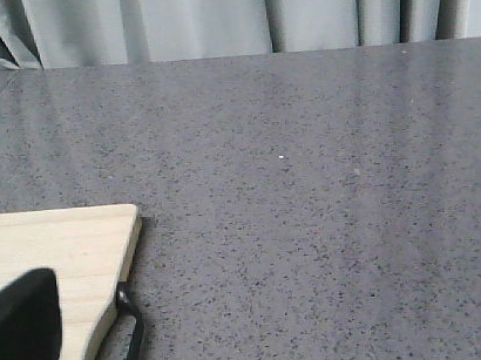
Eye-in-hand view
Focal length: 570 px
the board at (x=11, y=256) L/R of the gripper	left
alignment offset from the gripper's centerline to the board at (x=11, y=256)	18.9 centimetres to the left; 14.3 centimetres down
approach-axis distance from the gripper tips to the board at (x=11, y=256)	26.0 centimetres
